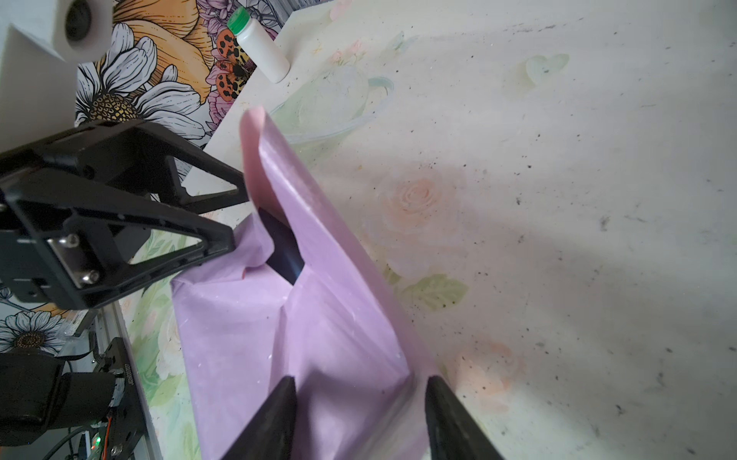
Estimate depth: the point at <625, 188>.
176 millimeters
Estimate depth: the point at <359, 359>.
87 millimeters
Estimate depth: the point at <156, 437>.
318 millimeters
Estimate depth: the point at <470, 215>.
222 millimeters
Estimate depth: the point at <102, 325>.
498 millimeters
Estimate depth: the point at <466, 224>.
221 millimeters
